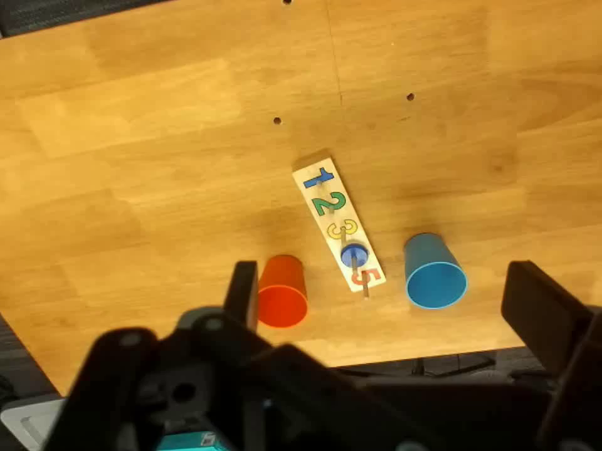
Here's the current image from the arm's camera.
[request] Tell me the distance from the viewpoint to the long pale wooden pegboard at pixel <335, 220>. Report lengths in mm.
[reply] 612 millimeters or so.
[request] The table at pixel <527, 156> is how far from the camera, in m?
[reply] It's about 0.565 meters away.
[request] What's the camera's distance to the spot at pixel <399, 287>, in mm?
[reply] It's about 683 millimeters away.
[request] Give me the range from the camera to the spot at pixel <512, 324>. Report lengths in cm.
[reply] Close to 15.7 centimeters.
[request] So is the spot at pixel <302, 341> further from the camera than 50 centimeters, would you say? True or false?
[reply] true
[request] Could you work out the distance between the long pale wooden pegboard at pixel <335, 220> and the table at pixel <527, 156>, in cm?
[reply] approx 24.9 centimeters
